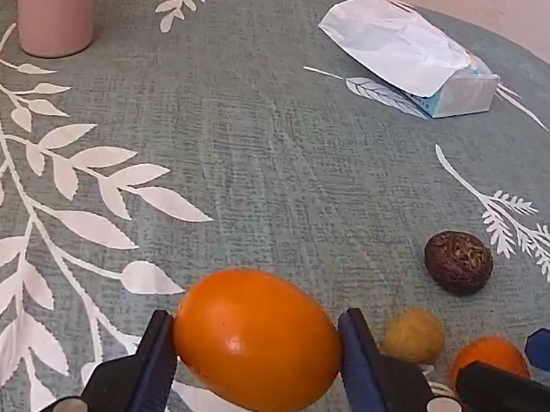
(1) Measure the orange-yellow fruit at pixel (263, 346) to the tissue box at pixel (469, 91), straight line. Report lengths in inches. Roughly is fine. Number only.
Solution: 14
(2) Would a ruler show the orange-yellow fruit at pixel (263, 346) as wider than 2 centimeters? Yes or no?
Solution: yes
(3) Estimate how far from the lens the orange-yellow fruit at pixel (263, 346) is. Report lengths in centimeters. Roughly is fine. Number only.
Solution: 10
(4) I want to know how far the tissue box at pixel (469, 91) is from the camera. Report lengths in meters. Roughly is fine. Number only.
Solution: 0.37
